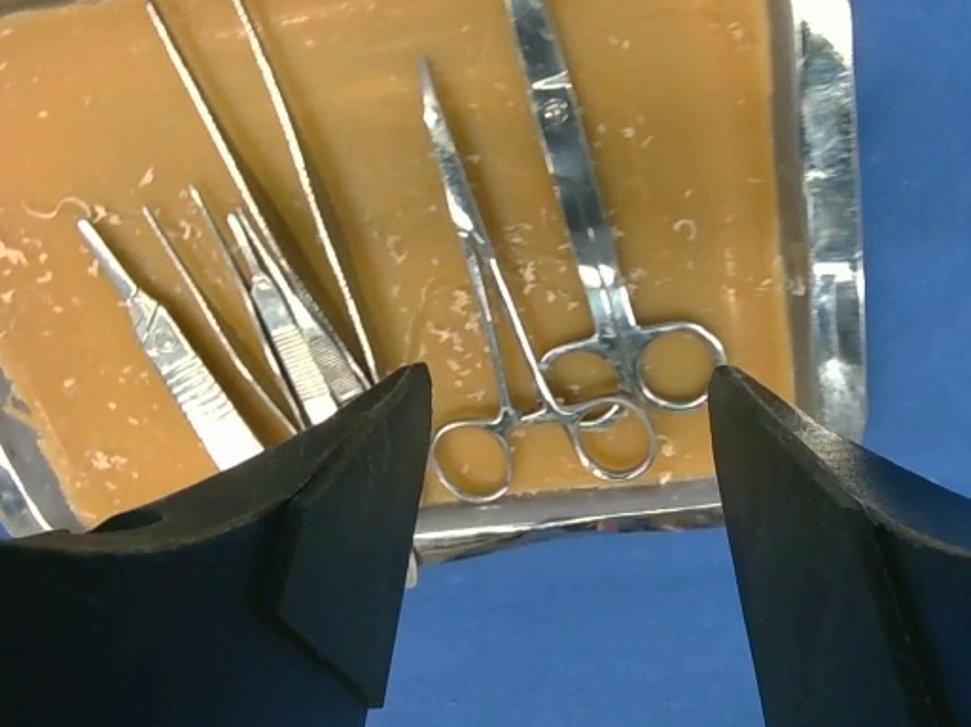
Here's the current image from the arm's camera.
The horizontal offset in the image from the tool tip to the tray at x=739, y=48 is 4.0 cm right.
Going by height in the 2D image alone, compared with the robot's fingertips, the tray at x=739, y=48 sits higher.
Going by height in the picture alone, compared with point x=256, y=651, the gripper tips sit higher.
